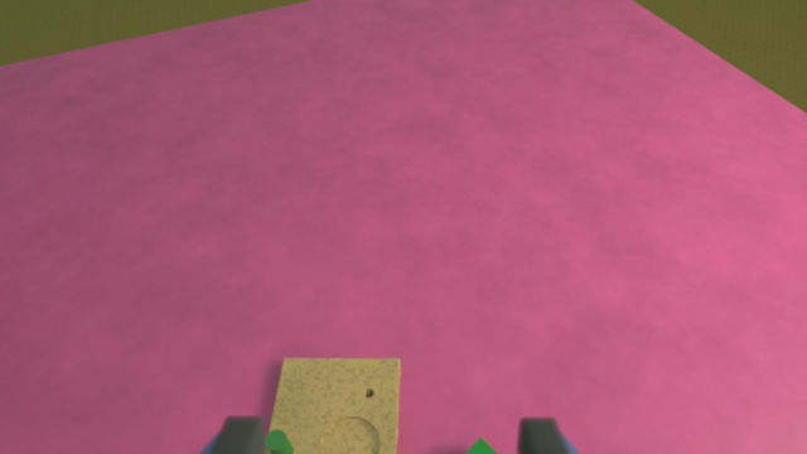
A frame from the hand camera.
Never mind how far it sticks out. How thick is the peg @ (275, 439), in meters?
0.016 meters.
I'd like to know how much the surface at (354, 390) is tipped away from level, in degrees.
0 deg.
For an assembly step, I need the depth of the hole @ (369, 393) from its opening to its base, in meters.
0.008 meters.
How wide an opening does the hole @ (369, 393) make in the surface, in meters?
0.009 meters.
